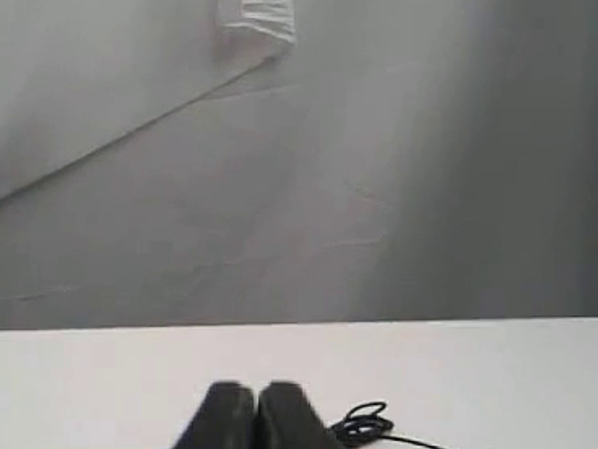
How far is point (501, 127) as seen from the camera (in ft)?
3.609

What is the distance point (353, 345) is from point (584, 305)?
0.609 metres

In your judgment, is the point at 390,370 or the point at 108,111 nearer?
the point at 390,370

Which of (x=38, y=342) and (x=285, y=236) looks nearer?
(x=38, y=342)

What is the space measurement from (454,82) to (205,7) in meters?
0.341

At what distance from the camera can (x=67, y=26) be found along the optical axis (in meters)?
1.051

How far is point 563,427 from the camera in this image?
1.759 ft

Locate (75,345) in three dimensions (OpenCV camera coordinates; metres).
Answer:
(-0.198, 0.107, 0.696)

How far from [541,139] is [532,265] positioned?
0.177 meters

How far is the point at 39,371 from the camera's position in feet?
2.131

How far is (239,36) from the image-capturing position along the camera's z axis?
1061 mm

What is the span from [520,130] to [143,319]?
0.597 m

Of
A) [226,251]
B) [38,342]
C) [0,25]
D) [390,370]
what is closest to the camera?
[390,370]

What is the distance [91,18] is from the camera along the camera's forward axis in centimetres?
104.8

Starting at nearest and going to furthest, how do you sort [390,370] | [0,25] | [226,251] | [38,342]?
[390,370] < [38,342] < [0,25] < [226,251]

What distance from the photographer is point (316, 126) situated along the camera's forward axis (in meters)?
1.101

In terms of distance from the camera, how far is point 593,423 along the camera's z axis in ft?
1.768

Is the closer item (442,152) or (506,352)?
(506,352)

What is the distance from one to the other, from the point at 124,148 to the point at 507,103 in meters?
0.521

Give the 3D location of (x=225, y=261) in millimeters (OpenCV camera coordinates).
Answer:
(-107, 53, 1156)

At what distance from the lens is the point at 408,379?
1.988 feet

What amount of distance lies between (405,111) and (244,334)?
0.503 metres

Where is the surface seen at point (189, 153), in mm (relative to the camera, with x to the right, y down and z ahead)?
(-153, -99, 1112)
